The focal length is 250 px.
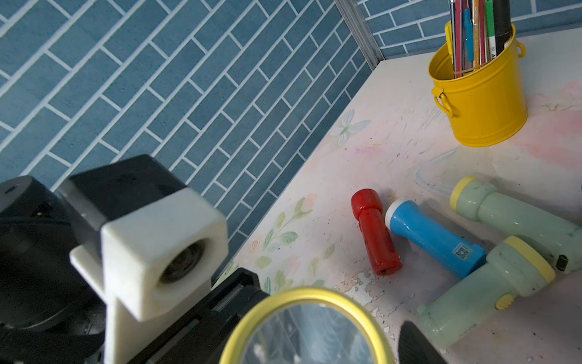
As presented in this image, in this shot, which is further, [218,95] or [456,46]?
[218,95]

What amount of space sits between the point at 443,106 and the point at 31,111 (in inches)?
25.50

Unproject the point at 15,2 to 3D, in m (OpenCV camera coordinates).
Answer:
(-0.412, -0.252, 0.432)

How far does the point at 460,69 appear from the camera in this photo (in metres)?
0.30

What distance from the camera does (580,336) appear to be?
0.18 meters

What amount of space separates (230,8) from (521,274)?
633 mm

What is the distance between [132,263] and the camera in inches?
3.18

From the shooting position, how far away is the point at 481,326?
0.760 feet

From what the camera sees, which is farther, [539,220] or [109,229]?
[539,220]

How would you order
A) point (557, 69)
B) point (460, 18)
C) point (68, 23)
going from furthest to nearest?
point (68, 23), point (557, 69), point (460, 18)

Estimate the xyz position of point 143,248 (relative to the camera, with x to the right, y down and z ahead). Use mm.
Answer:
(-45, 19, 82)

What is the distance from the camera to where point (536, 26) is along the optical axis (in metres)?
0.40

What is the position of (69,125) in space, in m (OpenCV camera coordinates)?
(-0.386, -0.092, 0.487)

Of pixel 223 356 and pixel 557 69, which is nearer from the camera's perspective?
pixel 223 356

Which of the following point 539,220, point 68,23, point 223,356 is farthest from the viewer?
point 68,23

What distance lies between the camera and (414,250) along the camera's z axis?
0.32 meters

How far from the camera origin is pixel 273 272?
0.49 m

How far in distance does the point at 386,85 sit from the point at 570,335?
1.718 feet

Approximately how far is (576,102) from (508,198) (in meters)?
0.18

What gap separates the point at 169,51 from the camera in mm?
523

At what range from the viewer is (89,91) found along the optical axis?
487mm

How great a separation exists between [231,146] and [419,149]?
410 mm

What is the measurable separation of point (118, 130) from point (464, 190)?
1.931ft
